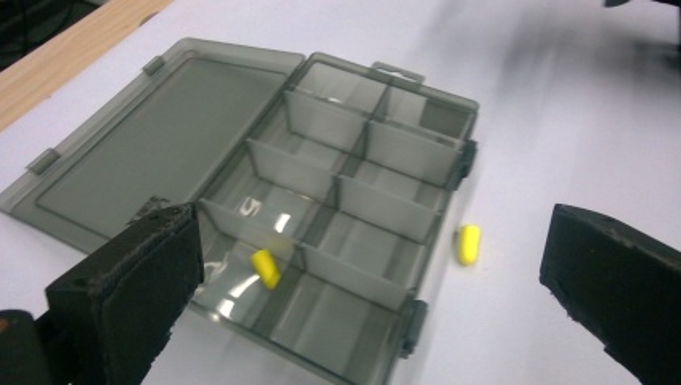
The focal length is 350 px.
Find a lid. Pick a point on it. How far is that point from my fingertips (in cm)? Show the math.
Where the fingertips would meet: pixel (370, 215), depth: about 11.4 cm
Lid: pixel (164, 132), depth: about 27.2 cm
Forward = object depth - fingertip depth = 27.2 - 11.4 = 15.8 cm
Right of the fingertips: about -14.8 cm
Down from the fingertips: about -5.5 cm
Straight-line distance = sqrt(forward^2 + right^2 + down^2) = sqrt(15.8^2 + (-14.8)^2 + (-5.5)^2) = 22.3 cm
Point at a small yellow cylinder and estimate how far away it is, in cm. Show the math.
Pixel: (264, 262)
Edge pixels: (257, 252), (276, 284)
Apparent size = sqrt((276 - 257)^2 + (284 - 252)^2) = 37 px
Physical size: about 2.2 cm
Distance = focal length * physical size / apparent size = 350 * 2.2 / 37 = 20.8 cm
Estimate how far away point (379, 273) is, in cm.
21.9
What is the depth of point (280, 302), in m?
0.207
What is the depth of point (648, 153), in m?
0.279
